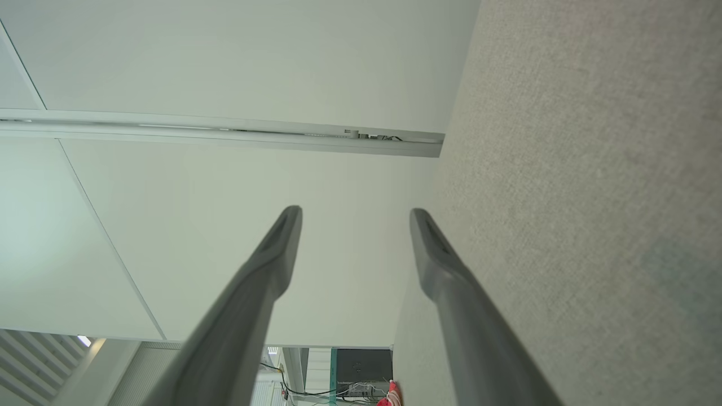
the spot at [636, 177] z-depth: 12.1 cm
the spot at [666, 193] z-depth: 10.9 cm
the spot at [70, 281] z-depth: 105.5 cm
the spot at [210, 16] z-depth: 55.6 cm
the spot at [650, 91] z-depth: 11.6 cm
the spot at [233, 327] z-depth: 6.3 cm
